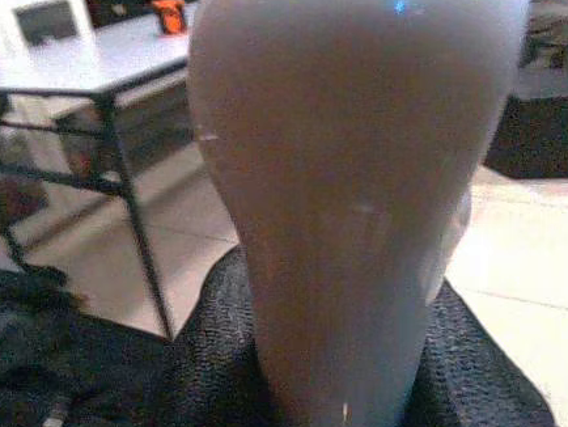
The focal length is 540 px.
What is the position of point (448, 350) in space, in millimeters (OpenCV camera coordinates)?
(20, 17, 64)

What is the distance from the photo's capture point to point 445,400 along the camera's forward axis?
2.35 inches

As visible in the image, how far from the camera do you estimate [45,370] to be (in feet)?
2.958

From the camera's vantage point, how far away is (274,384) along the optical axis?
62 mm

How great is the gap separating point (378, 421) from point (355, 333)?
0.015 metres

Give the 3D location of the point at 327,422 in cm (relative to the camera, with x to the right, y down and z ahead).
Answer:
(0.5, 2.4, 6.1)

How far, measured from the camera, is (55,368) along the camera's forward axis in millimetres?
910

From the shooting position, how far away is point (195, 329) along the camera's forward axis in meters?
0.067

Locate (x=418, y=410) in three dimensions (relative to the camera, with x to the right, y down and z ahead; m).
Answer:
(0.016, 0.023, 0.063)

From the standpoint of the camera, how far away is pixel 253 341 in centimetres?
6.3

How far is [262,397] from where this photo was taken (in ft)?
0.204

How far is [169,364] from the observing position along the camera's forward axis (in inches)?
2.55

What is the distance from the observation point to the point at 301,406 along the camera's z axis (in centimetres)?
6.1

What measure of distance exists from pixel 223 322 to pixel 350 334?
0.059ft
